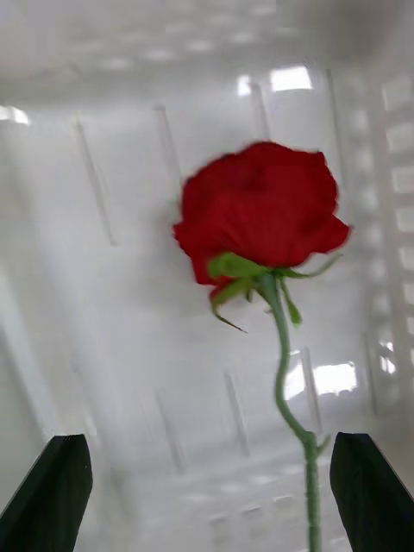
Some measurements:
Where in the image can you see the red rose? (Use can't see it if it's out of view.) (x=259, y=208)
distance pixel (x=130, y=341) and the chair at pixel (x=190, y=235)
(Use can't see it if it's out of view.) can't see it
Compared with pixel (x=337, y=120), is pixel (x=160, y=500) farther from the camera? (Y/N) Y
